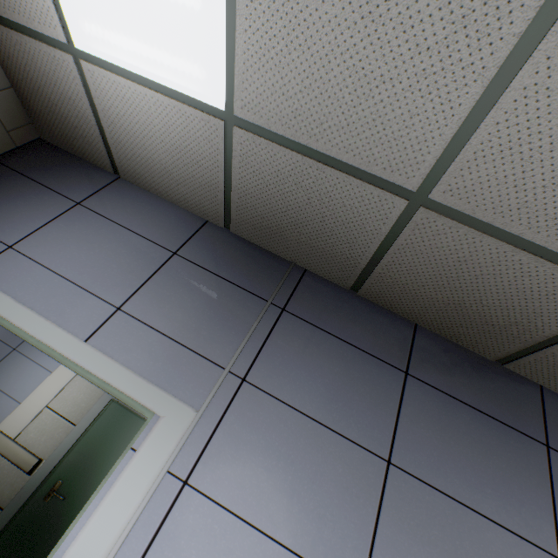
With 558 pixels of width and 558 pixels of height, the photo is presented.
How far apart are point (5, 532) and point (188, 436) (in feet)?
13.0

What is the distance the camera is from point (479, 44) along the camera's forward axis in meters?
0.85

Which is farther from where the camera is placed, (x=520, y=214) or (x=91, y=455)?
(x=91, y=455)

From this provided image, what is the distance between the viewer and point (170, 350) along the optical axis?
1495mm

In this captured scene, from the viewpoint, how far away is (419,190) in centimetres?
125

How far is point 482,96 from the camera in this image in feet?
3.09

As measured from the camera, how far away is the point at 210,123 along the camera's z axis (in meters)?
1.48

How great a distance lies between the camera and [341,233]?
5.25ft

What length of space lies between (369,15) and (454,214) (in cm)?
83

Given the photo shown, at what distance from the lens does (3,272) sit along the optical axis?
5.22ft

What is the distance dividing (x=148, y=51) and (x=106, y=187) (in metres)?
1.09

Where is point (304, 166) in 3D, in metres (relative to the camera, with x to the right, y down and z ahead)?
(0.13, -0.57, 1.41)

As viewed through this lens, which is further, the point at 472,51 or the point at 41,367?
the point at 41,367

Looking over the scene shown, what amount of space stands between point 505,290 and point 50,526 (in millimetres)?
5106

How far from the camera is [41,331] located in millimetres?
1430

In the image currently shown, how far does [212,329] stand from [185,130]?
1141 millimetres

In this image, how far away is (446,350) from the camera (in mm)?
1768

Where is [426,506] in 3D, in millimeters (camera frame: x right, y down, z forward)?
(679, 1043, 1281)

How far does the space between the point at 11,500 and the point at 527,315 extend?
5.44 m

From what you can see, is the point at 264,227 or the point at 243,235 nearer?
the point at 264,227

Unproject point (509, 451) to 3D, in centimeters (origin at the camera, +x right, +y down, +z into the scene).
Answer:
(122, 91, 148)

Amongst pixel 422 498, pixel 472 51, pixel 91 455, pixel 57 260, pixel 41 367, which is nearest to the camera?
pixel 472 51

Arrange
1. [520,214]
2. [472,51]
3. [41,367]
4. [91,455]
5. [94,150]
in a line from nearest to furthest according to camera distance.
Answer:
[472,51] < [520,214] < [94,150] < [91,455] < [41,367]
